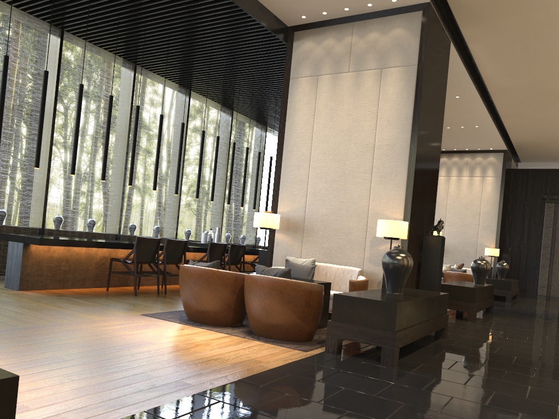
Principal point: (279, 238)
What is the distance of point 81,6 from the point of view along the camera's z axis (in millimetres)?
6729

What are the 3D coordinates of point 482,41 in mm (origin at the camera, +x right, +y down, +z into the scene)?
(3203, -3112, 7633)

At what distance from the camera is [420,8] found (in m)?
6.29

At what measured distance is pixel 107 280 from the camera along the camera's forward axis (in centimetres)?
725

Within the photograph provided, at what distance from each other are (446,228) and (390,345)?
11.5 meters

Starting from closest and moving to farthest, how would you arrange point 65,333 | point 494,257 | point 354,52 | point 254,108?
point 65,333
point 354,52
point 254,108
point 494,257

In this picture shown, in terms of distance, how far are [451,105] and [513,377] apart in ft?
25.3

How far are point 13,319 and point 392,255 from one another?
11.7 feet

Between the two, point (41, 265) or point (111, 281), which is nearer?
point (41, 265)

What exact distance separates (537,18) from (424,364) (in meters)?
5.49

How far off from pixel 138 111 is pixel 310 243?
341cm

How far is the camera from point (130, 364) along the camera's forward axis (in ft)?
10.8

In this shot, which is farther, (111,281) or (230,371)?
(111,281)

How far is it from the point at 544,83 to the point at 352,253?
18.7ft

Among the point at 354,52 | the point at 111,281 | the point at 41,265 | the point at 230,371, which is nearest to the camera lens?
the point at 230,371

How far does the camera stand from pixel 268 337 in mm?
4587

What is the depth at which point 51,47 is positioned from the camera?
7.54m

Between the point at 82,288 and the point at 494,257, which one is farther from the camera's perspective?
the point at 494,257

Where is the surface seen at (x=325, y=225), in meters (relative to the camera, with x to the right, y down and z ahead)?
(0.64, -0.18, 6.82)

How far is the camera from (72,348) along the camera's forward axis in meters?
3.56

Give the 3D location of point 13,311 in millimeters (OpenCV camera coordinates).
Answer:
(-2620, 721, 4759)

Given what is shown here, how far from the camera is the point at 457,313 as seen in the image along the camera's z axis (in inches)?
324

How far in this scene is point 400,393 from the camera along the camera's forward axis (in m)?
3.19
